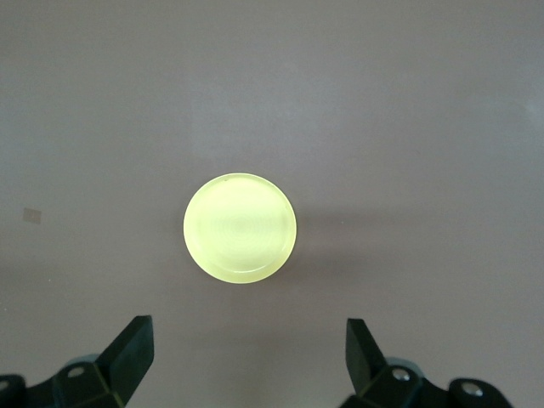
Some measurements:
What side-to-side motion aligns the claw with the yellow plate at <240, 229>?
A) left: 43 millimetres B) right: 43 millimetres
A) left: 43 millimetres
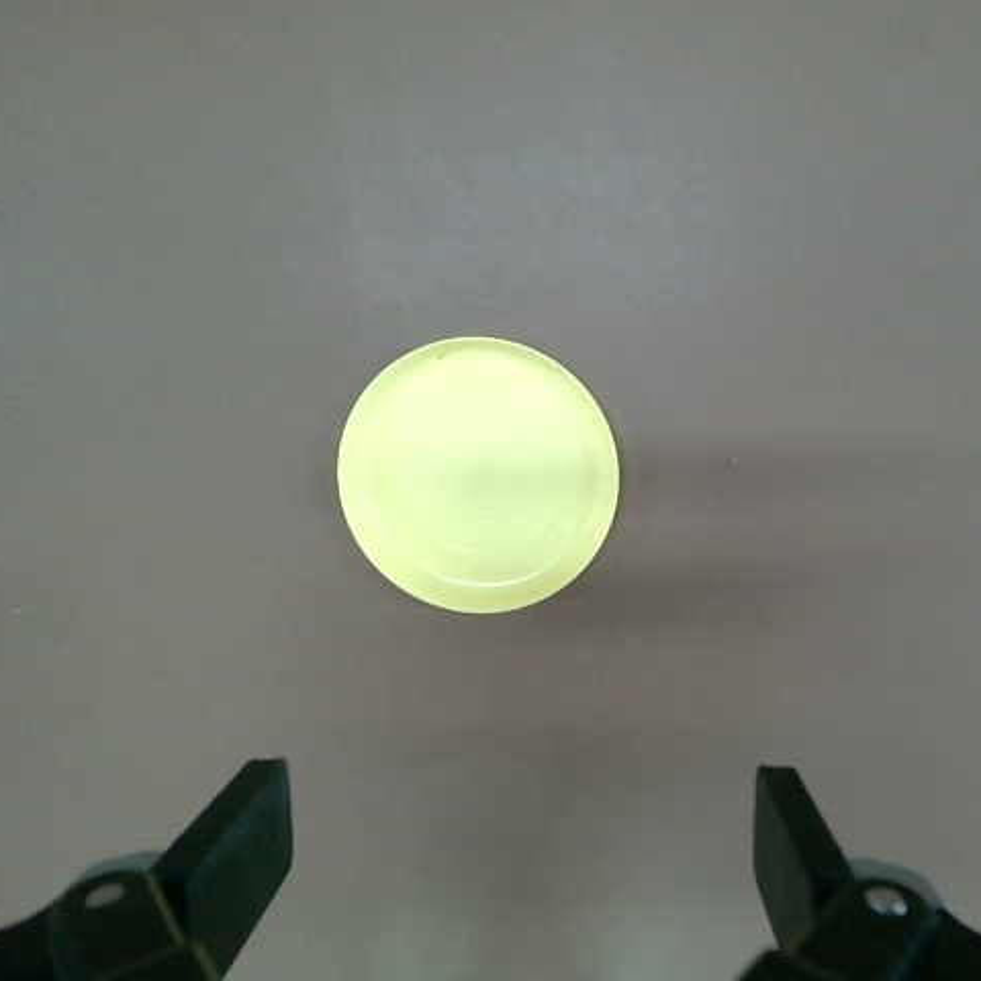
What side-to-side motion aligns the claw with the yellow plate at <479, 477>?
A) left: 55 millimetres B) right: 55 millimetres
A) left: 55 millimetres
